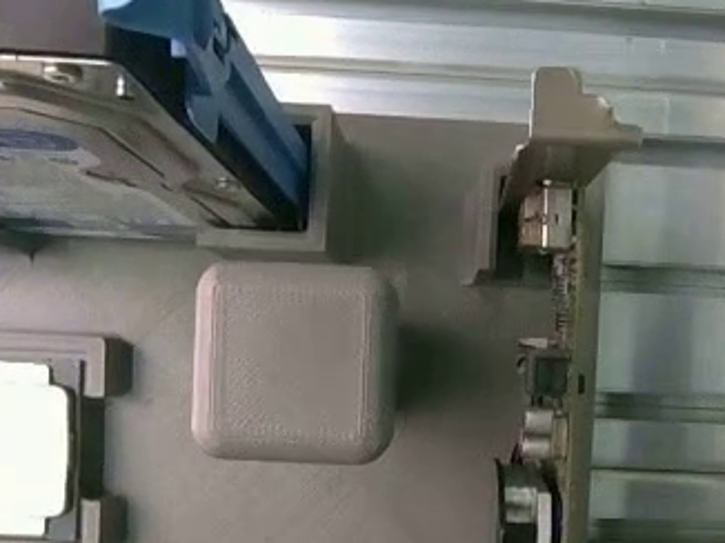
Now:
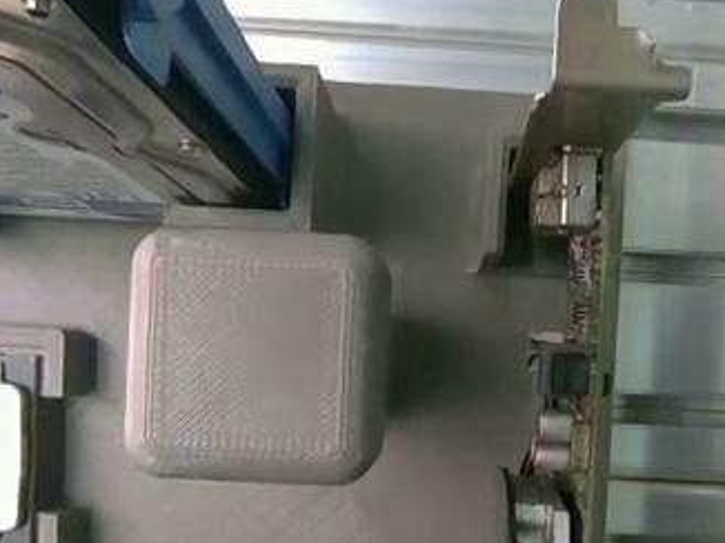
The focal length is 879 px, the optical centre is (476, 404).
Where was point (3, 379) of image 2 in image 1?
[51, 382]
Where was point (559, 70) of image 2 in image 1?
[534, 127]
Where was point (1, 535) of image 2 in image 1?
[49, 520]
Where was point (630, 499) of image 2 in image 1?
[611, 487]
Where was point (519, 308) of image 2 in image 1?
[510, 314]
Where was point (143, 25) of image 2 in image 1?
[201, 98]
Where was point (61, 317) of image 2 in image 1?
[101, 325]
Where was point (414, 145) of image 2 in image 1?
[416, 170]
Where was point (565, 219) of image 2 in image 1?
[546, 242]
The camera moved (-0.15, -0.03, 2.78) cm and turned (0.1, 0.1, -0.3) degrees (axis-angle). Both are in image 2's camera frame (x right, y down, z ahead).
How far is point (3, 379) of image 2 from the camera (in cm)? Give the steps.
In image 1: (51, 382)
Lens distortion: small
Without the rotation = (51, 382) rotated by (-0.1, -0.1, 0.3) degrees = (49, 381)
Parallax in x = 49 - 3 = 46 px
Pixels from centre = 49 - 476 = -427 px
Depth = (focal length * move right - pixels from centre * move ahead) / parallax = (879 * (-0.15) - (-427) * 2.78) / 46 = (-131.85 - (-1187.06)) / 46 = 1055.21 / 46 = 22.9 cm
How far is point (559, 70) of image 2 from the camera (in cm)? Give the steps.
In image 1: (534, 127)
Lens distortion: small
Without the rotation = (534, 127) rotated by (-0.1, -0.1, 0.3) degrees = (534, 129)
Parallax in y = 129 - 70 = 59 px
Pixels from centre = 129 - 404 = -275 px
Depth = (focal length * move down - pixels from centre * move ahead) / parallax = (879 * (-0.03) - (-275) * 2.78) / 59 = (-26.37 - (-764.5)) / 59 = 738.13 / 59 = 12.5 cm
